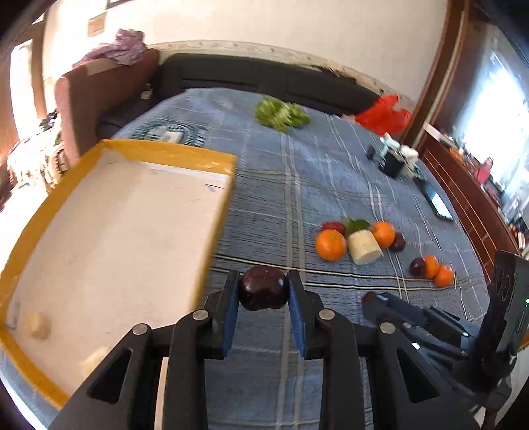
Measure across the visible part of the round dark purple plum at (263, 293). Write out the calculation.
Physical size ≈ 2.4 cm
Edges: (263, 265), (263, 309)
Size in pixels = 309 − 265 = 44 px
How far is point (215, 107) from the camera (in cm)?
45.4
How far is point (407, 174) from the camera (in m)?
0.443
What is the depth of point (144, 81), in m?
1.084
